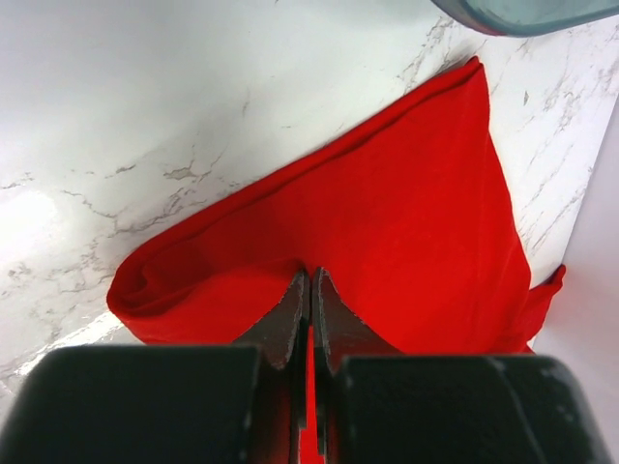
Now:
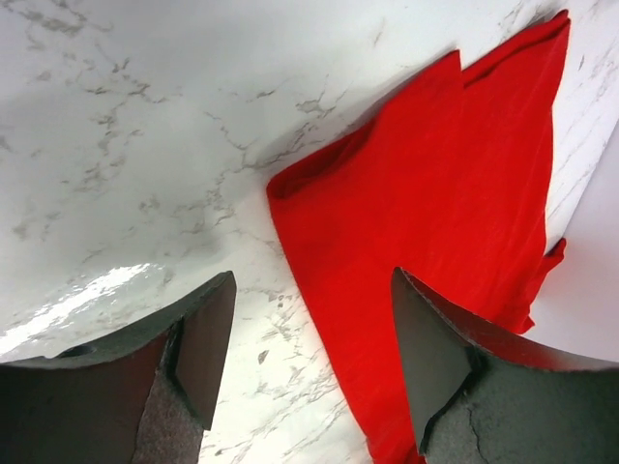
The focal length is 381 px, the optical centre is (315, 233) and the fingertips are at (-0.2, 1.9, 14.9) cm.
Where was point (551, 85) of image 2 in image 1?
[481, 125]
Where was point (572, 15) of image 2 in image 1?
[487, 59]
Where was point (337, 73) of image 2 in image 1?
[204, 142]
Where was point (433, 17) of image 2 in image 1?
[311, 80]
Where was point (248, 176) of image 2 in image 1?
[124, 239]
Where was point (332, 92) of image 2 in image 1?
[203, 158]
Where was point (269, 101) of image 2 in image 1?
[131, 175]
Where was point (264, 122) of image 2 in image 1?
[131, 192]
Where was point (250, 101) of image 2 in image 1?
[109, 177]
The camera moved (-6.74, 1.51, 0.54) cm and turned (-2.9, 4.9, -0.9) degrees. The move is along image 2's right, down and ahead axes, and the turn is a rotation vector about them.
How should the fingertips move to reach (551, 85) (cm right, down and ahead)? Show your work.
Match in image 1: (481, 125)
Lens distortion: small
Without the rotation = (481, 125) rotated by (2.9, -4.9, 0.9) degrees = (447, 110)
Disparity in x = 447 - 551 = -104 px
Pixels from centre = 447 - 315 = 132 px
Depth = (focal length * move right - pixels from centre * move ahead) / disparity = (381 * (-6.74) - 132 * 0.54) / (-104) = (-2567.94 - 71.28) / (-104) = -2639.22 / (-104) = 25.4 cm
Right of the camera ~ 16.0 cm
Down from the camera ~ -10.0 cm
Offset = (right, down, depth) - fingertips = (16.0, -10.0, 25.4) - (-0.2, 1.9, 14.9) = (16.2, -11.9, 10.5) cm
Between the fingers? no
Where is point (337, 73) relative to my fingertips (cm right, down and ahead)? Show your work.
Match in image 1: (204, 142)
Lens distortion: small
Without the rotation = (204, 142) rotated by (2.9, -4.9, 0.9) degrees = (167, 116)
Disparity in x = 167 - 337 = -170 px
Pixels from centre = 167 - 315 = -148 px
Depth = (focal length * move right - pixels from centre * move ahead) / disparity = (381 * (-6.74) - (-148) * 0.54) / (-170) = (-2567.94 - (-79.92)) / (-170) = -2488.02 / (-170) = 14.6 cm
Right of the camera = (x - centre x) * depth / focal length = (337 - 315) * 14.6 / 381 = 0.8 cm
Down from the camera = (y - centre y) * depth / focal length = (73 - 233) * 14.6 / 381 = -6.1 cm
Offset = (right, down, depth) - fingertips = (0.8, -6.1, 14.6) - (-0.2, 1.9, 14.9) = (1.0, -8.0, -0.3) cm
Between the fingers? no
